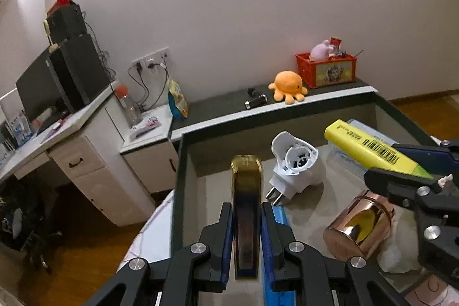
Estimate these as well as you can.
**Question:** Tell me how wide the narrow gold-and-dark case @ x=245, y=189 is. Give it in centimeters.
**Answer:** Close to 1.4 centimeters.

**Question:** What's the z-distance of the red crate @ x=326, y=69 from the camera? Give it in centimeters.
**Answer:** I'd say 99.5 centimeters.

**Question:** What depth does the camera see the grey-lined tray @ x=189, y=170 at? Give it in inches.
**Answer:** I'd say 9.1 inches.

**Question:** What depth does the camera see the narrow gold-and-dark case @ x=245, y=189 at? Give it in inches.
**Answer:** Roughly 4.0 inches.

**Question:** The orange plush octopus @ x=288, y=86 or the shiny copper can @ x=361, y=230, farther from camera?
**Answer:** My answer is the orange plush octopus.

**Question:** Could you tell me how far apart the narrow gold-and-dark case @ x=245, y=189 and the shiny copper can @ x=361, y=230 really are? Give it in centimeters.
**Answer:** Just about 9.3 centimeters.

